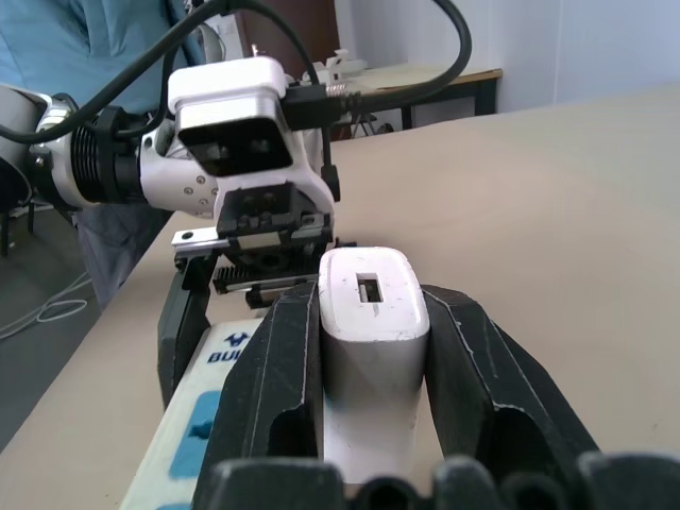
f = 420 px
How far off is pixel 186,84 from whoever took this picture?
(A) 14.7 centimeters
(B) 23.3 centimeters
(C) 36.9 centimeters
(A)
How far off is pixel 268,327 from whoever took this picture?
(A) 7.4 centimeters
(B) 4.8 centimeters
(A)
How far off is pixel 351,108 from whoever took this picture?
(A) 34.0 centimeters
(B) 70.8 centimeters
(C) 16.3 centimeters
(C)
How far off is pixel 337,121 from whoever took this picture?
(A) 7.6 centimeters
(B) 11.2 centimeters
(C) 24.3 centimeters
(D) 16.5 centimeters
(D)
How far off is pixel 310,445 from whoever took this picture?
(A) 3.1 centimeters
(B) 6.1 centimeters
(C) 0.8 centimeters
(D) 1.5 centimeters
(B)
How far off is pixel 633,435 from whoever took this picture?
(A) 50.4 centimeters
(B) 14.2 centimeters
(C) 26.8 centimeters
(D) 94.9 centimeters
(B)
